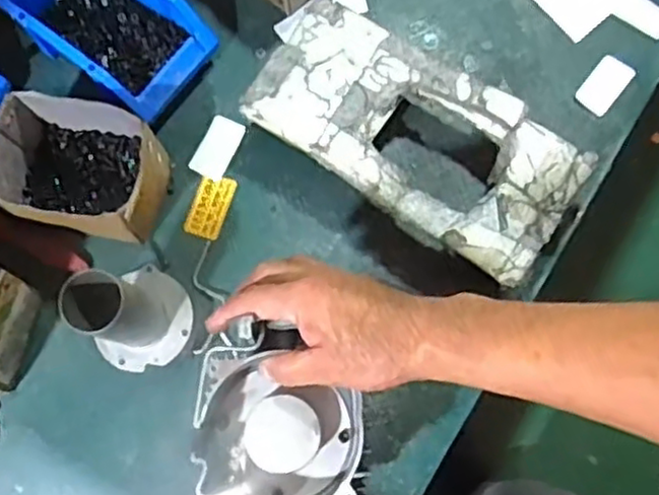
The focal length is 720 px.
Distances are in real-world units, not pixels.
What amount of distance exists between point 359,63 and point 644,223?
1.022m

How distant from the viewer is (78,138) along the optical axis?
2.414 feet

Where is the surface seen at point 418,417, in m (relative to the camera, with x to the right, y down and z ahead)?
(0.085, 0.163, 0.689)

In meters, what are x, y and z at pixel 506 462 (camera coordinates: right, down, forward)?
(0.330, 0.401, 1.341)

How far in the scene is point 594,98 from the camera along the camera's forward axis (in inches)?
29.35

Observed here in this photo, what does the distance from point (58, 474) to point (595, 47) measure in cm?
68.7

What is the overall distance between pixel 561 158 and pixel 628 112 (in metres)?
0.131

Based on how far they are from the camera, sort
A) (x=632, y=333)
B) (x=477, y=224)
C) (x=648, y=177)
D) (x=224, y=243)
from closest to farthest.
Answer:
(x=632, y=333)
(x=477, y=224)
(x=224, y=243)
(x=648, y=177)

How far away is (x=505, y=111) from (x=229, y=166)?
27.8cm

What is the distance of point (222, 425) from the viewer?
51.6cm

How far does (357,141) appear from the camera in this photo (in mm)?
677

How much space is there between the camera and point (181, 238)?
72.4 cm

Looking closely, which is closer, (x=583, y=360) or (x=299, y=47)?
(x=583, y=360)

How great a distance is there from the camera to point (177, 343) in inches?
26.54

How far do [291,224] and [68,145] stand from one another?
0.239m

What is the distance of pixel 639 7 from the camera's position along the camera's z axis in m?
0.768

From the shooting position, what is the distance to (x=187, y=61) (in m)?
0.726

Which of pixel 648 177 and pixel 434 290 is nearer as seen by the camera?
pixel 434 290

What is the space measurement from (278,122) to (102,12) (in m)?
0.241

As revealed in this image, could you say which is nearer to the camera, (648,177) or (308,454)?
(308,454)

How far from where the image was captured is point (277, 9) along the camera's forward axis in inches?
30.49

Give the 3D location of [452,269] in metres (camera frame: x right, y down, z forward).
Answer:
(0.121, 0.022, 0.711)

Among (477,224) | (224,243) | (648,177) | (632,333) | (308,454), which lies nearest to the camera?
(632,333)
